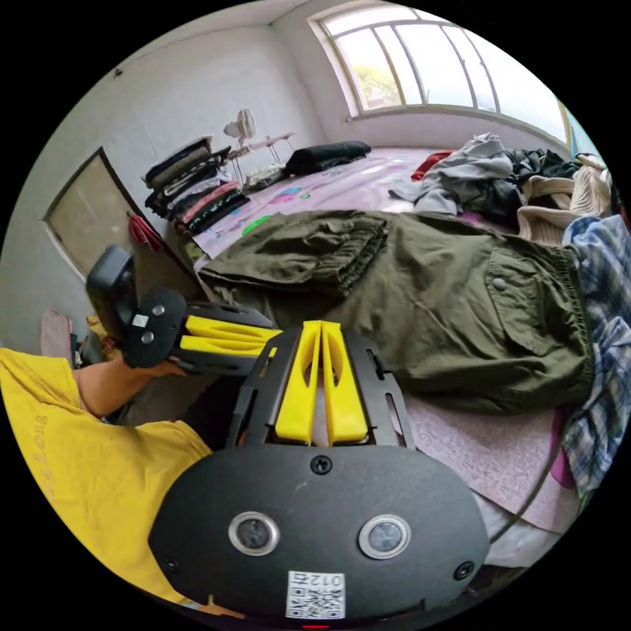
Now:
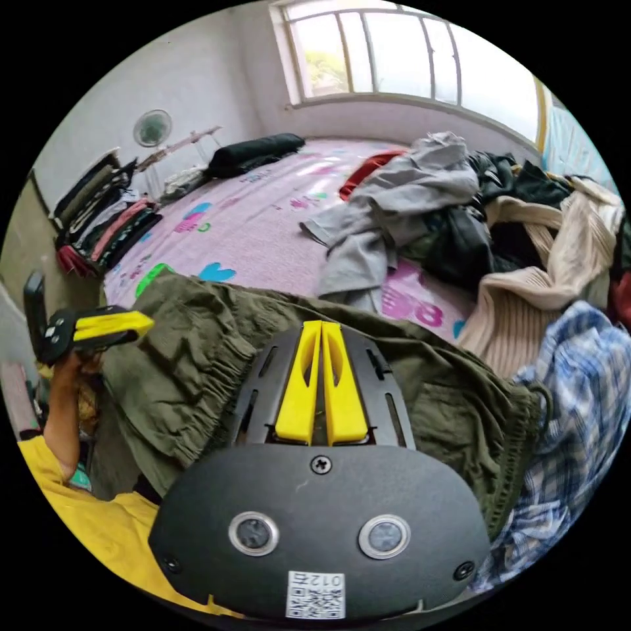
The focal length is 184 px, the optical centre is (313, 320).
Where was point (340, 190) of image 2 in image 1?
[412, 177]
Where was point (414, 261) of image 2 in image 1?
[473, 212]
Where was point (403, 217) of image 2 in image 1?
[463, 181]
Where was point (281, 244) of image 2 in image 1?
[377, 201]
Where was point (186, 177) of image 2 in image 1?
[267, 173]
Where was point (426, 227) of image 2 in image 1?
[478, 191]
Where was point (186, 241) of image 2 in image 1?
[287, 205]
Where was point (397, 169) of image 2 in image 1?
[454, 158]
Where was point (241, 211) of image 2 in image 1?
[334, 188]
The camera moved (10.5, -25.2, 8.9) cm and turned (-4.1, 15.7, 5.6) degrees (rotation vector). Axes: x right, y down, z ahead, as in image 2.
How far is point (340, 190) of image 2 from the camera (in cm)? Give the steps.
In image 1: (412, 177)
Lens distortion: too large to triangulate
Depth by eye: about 55.3 cm
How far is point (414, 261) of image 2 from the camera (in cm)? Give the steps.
In image 1: (473, 212)
Lens distortion: too large to triangulate
Depth by eye: about 35.1 cm
